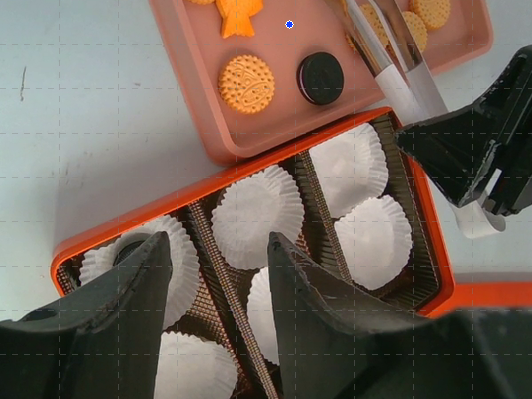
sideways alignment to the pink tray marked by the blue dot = 0.062 meters to the right
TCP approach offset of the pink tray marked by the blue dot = 0.252 meters
